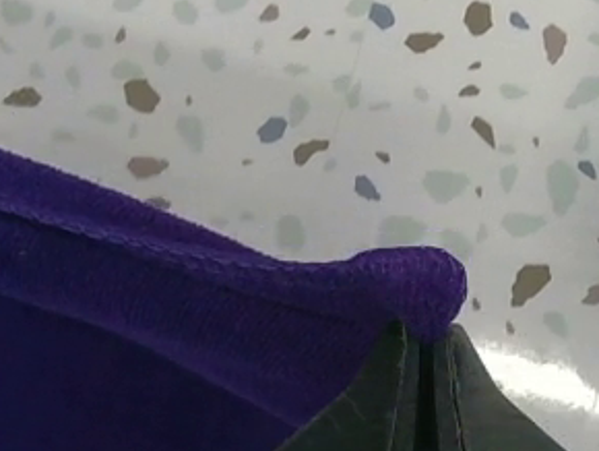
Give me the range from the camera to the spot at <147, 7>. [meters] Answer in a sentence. Relative to the camera, the spot at <147, 7> sits at a depth of 0.446 m.
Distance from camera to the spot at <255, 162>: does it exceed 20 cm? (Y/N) Y
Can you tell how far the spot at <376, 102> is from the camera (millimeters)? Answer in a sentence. Looking through the camera, the spot at <376, 102> is about 411 mm away.
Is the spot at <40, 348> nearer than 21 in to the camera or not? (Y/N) Y
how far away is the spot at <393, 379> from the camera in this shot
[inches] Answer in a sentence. Looking through the camera, the spot at <393, 379> is about 4.3 in away.
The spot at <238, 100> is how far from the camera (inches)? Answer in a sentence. The camera sees the spot at <238, 100> at a depth of 16.7 in.
